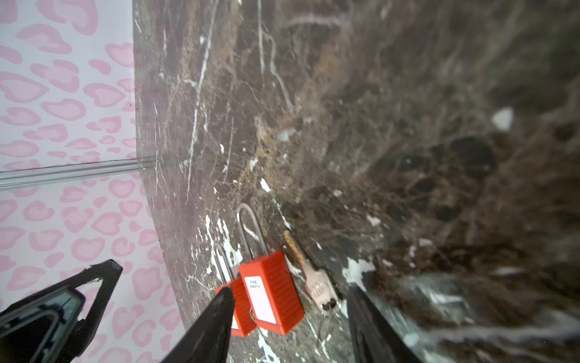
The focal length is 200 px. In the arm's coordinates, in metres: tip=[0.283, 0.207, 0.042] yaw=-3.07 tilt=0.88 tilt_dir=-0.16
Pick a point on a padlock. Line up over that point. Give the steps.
Padlock: pixel (276, 308)
Spot straight below the gripper: (330, 265)
Gap right in the image ≈ -0.025 m
Gap up in the image ≈ -0.034 m
Image right, in the arm's axes = (cos(yaw), sin(yaw)) = (cos(-3.07), sin(-3.07)) = (-0.997, -0.072)
Image up, in the arm's axes = (-sin(yaw), cos(yaw)) = (0.072, -0.997)
Move = gap right × image right + gap up × image up = -0.025 × (-0.997, -0.072) + (-0.034) × (0.072, -0.997) = (0.022, 0.036) m
New position = tip + move = (0.283, 0.207) + (0.022, 0.036) = (0.305, 0.243) m
Length of the move = √(0.022² + 0.036²) = 0.042 m
Lined up before moving (within 0.02 m)? 0.042 ≥ 0.02, so no
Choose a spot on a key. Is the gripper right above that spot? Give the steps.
Key: pixel (321, 291)
Spot straight below the gripper: (330, 265)
Gap right in the image ≈ -0.004 m
Gap up in the image ≈ -0.019 m
Image right, in the arm's axes = (cos(yaw), sin(yaw)) = (cos(-3.07), sin(-3.07)) = (-0.997, -0.072)
Image up, in the arm's axes = (-sin(yaw), cos(yaw)) = (0.072, -0.997)
Move = gap right × image right + gap up × image up = -0.004 × (-0.997, -0.072) + (-0.019) × (0.072, -0.997) = (0.003, 0.019) m
New position = tip + move = (0.283, 0.207) + (0.003, 0.019) = (0.286, 0.226) m
Length of the move = √(0.003² + 0.019²) = 0.019 m
Lined up (within 0.02 m)? 0.019 < 0.02, so yes
